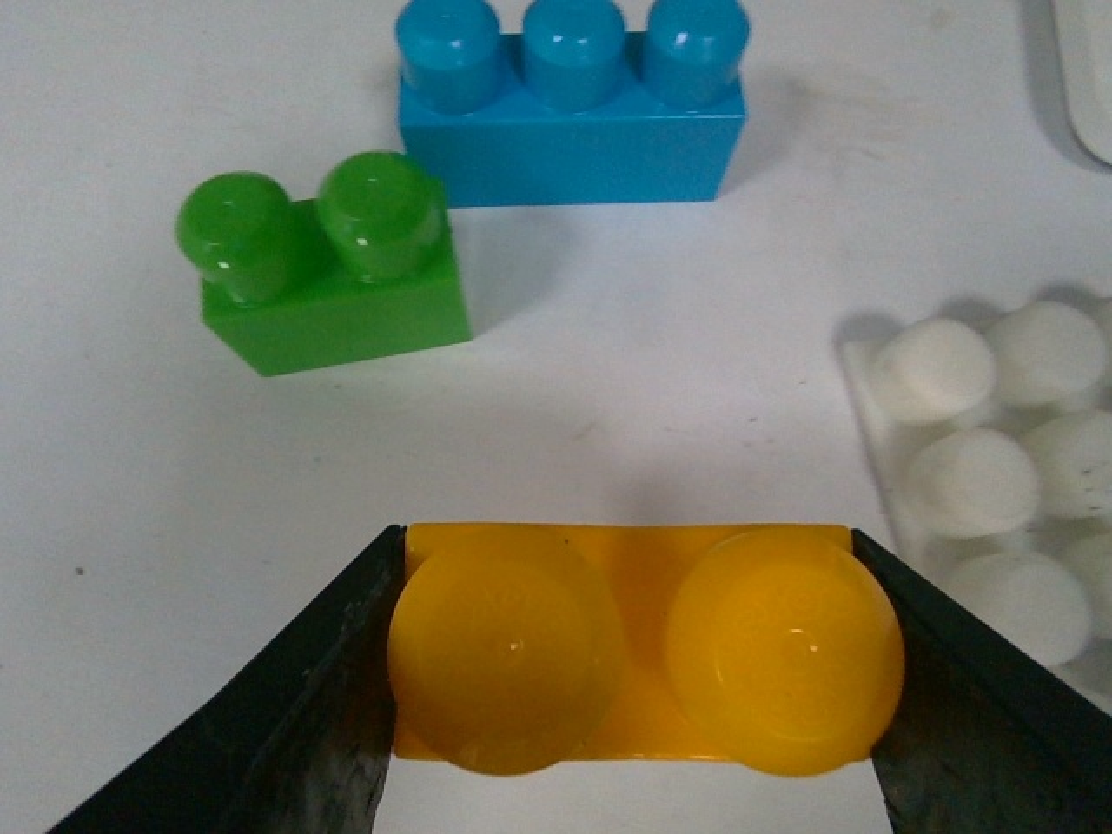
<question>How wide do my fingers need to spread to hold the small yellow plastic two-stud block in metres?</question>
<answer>0.029 m</answer>
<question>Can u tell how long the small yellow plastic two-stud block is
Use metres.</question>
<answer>0.057 m</answer>
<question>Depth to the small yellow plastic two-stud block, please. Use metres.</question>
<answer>0.074 m</answer>
